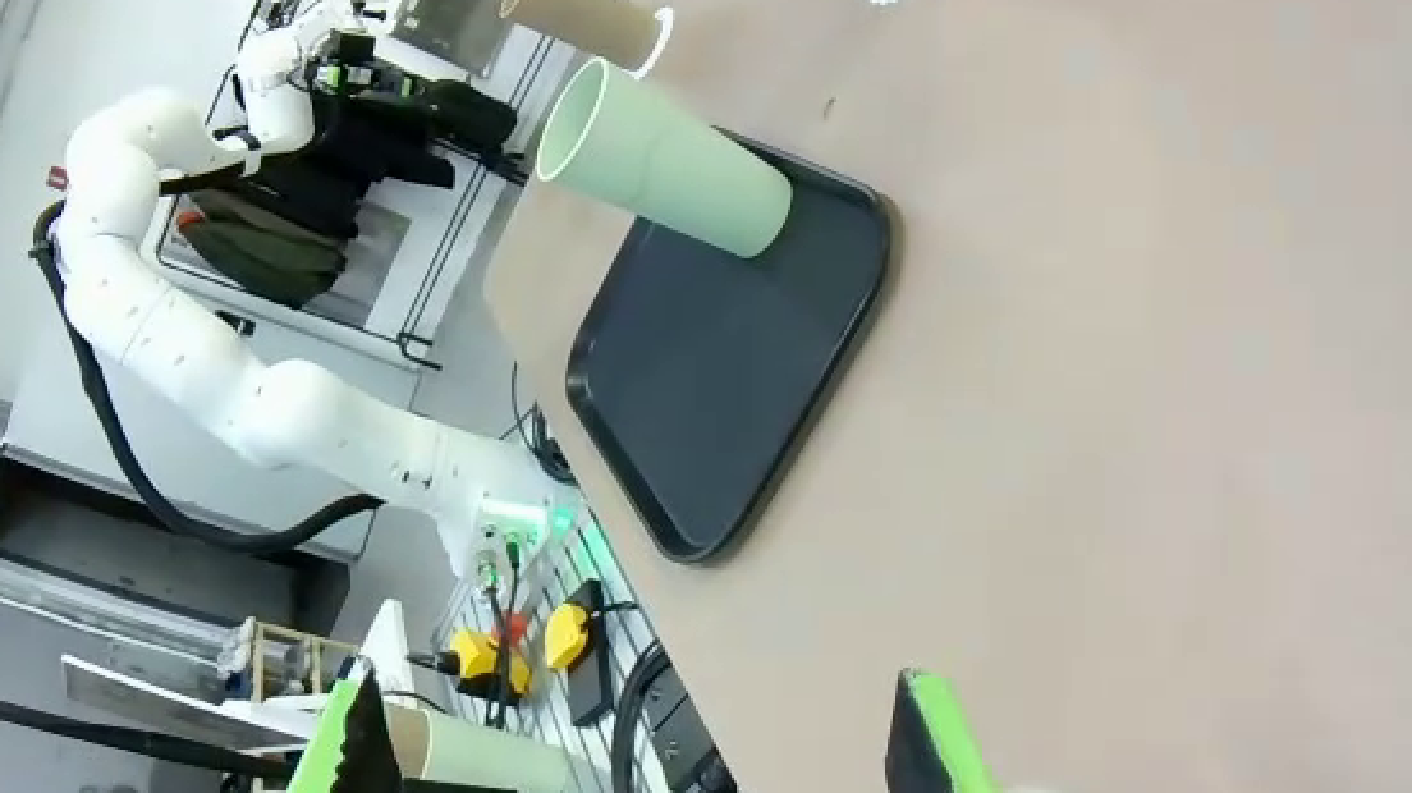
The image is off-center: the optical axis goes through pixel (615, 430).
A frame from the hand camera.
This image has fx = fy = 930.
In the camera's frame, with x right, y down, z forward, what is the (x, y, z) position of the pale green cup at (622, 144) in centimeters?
(0.3, -17.8, 54.1)
